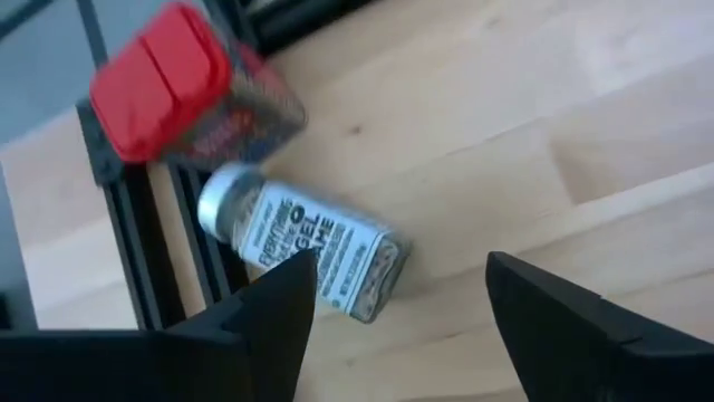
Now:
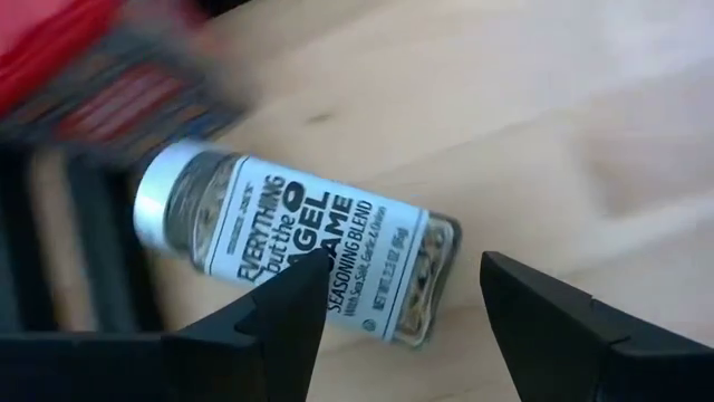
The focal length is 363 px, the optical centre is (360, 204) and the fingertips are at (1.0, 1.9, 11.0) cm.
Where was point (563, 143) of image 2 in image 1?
[544, 147]
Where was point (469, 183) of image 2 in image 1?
[463, 180]
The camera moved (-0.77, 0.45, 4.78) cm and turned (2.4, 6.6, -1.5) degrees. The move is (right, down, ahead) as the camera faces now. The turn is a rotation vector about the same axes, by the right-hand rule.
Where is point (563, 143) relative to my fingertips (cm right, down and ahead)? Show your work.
In image 1: (544, 147)
Lens distortion: small
With the camera's turn undone = (544, 147) rotated by (-2.4, -6.6, 1.5) degrees = (494, 169)
Shift in x = 494 - 563 = -69 px
Pixels from centre = 494 - 360 = 134 px
Depth = (focal length * move right - pixels from centre * move ahead) / shift = (363 * (-0.77) - 134 * 4.78) / (-69) = (-279.51 - 640.52) / (-69) = -920.03 / (-69) = 13.3 cm
Right of the camera = (x - centre x) * depth / focal length = (563 - 360) * 13.3 / 363 = 7.4 cm
Down from the camera = (y - centre y) * depth / focal length = (143 - 204) * 13.3 / 363 = -2.2 cm
Offset = (right, down, depth) - fingertips = (7.4, -2.2, 13.3) - (1.0, 1.9, 11.0) = (6.4, -4.1, 2.3) cm
Between the fingers? no
